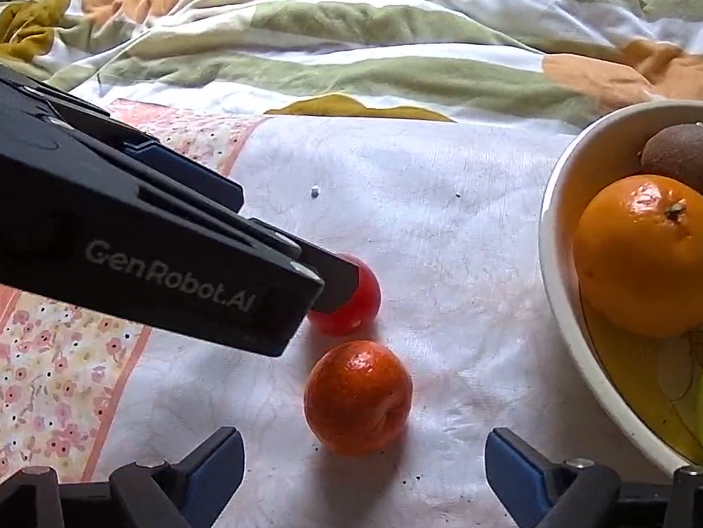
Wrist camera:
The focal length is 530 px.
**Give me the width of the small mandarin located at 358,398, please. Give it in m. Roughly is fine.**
0.04 m

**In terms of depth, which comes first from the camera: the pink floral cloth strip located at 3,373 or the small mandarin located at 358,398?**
The small mandarin

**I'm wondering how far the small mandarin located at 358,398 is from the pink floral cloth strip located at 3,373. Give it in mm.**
206 mm

